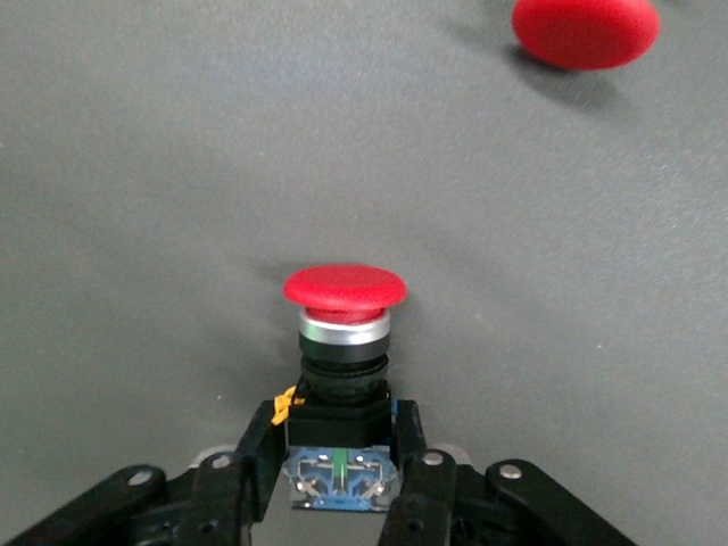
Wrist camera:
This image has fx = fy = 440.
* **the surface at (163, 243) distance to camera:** 6.3 in
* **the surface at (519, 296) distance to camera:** 6.2 in
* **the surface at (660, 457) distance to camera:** 6.6 in
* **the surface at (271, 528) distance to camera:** 7.1 in
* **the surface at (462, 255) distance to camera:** 6.1 in
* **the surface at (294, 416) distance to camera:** 5.5 in
